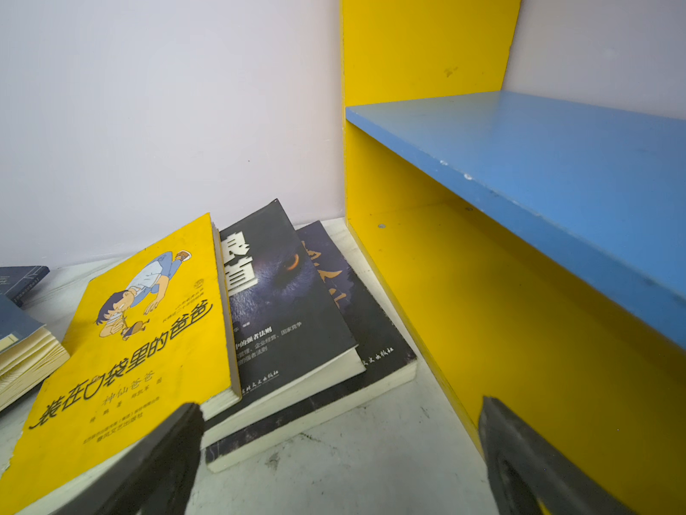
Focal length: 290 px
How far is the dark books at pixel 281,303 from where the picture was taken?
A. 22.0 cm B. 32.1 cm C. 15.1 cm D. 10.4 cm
A. 22.0 cm

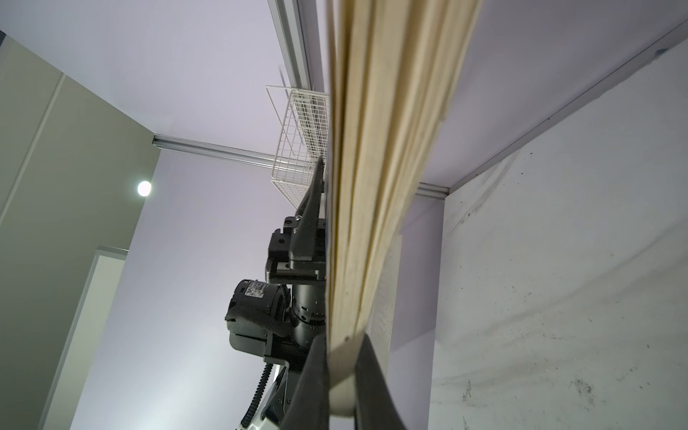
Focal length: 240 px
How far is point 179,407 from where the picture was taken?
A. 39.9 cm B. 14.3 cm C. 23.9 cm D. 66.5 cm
D. 66.5 cm

